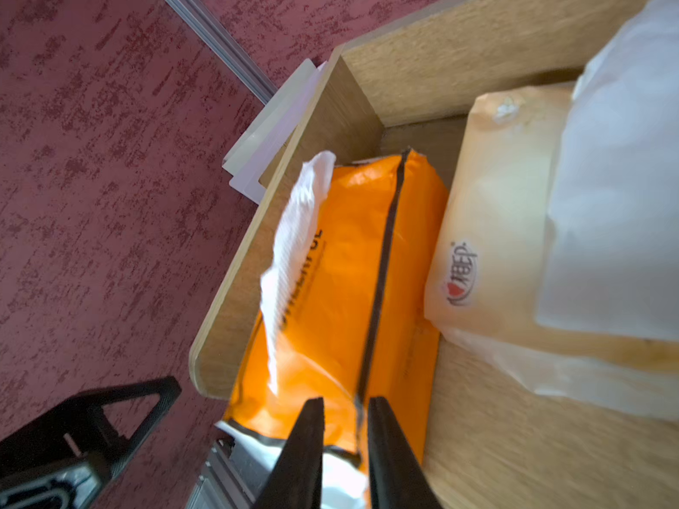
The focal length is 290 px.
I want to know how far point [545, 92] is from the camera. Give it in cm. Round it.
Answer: 14 centimeters
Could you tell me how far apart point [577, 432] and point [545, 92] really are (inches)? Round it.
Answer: 6 inches
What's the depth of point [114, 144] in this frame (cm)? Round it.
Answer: 49 centimeters
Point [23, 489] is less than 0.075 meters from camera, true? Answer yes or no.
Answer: no
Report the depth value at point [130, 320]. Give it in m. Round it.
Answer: 0.55 meters
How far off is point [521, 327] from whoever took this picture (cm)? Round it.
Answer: 12 centimeters
